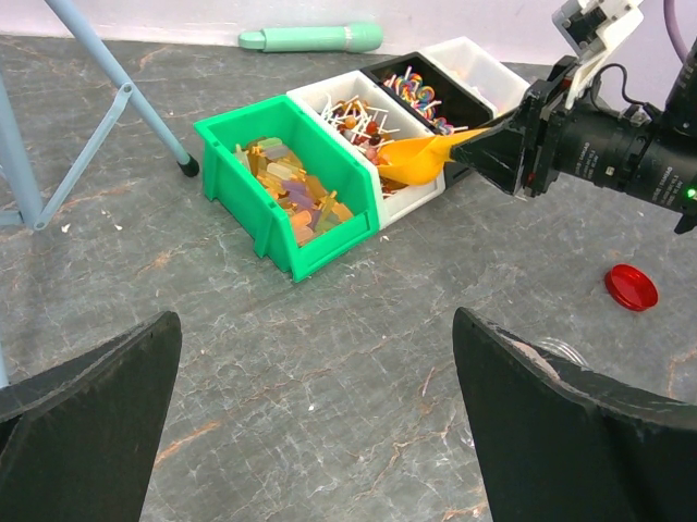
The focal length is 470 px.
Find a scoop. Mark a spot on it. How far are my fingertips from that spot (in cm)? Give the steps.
Where the fingertips would meet: at (315, 321), depth ≈ 14.9 cm
Scoop: at (417, 157), depth ≈ 49.3 cm
Ahead = object depth - fingertip depth = 49.3 - 14.9 = 34.4 cm
Right of the fingertips ≈ 10.3 cm
Down from the fingertips ≈ -12.9 cm
Total distance = √(ahead² + right² + down²) = √(34.4² + 10.3² + (-12.9)²) = 38.2 cm
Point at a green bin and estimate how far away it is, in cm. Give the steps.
Position in the image: (273, 119)
Edges: (225, 113), (345, 251)
Size in pixels = √((345 - 225)² + (251 - 113)²) = 183 px
True size ≈ 18.6 cm
Depth = focal length · true size / size in pixels = 470 · 18.6 / 183 = 47.8 cm
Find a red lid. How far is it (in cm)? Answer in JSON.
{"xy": [630, 285], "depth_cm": 58.8}
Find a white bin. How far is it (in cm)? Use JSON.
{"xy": [346, 86], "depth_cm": 57.9}
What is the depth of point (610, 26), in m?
0.309
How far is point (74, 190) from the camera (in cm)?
47.7
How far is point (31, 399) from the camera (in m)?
0.080
